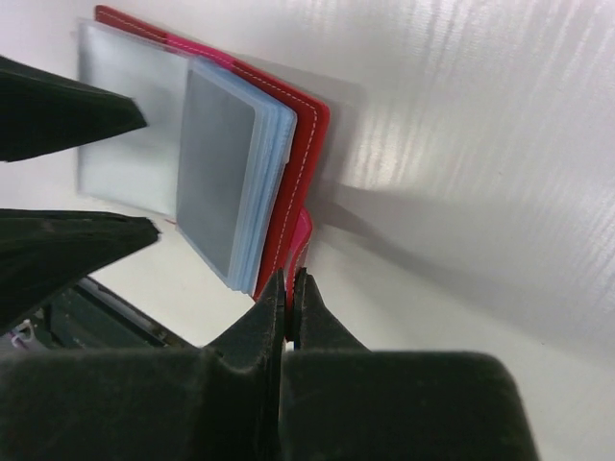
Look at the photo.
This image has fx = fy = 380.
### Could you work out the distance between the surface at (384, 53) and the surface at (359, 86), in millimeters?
Approximately 15 millimeters.

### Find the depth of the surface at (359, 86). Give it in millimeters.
145 millimeters from the camera.

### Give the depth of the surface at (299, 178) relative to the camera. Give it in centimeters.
Its depth is about 15 centimeters.

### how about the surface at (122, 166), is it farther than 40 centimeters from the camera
No

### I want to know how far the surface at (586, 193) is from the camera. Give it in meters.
The camera is 0.12 meters from the surface at (586, 193).

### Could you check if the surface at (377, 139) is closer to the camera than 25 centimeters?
Yes

